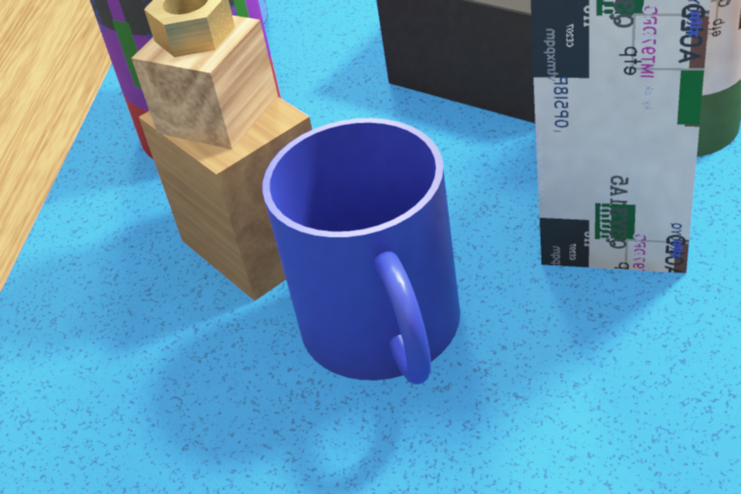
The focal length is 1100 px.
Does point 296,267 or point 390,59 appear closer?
point 296,267

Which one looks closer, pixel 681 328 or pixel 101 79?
pixel 681 328

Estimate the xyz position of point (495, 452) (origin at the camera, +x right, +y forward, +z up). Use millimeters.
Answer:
(53, 461, -86)

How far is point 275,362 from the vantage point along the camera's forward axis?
514 mm

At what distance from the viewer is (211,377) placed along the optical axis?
1.681 ft

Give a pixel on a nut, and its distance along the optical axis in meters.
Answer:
(189, 27), 0.474 meters

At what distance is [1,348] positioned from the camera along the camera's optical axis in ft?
1.788

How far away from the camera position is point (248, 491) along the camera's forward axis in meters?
0.463

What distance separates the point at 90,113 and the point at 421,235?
314 millimetres

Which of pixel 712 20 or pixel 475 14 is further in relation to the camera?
pixel 475 14

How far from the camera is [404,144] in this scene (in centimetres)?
48.8

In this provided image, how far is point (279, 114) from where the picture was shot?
1.687 feet

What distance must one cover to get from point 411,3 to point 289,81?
10.7 cm

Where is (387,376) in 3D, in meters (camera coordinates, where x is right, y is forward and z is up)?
(0.007, 0.496, -0.058)

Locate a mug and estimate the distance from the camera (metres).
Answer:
(359, 264), 0.447 metres

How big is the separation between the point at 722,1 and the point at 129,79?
30.9 centimetres

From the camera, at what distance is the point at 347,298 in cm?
46.1

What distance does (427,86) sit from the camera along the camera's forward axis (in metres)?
0.645

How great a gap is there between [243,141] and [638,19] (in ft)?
0.602
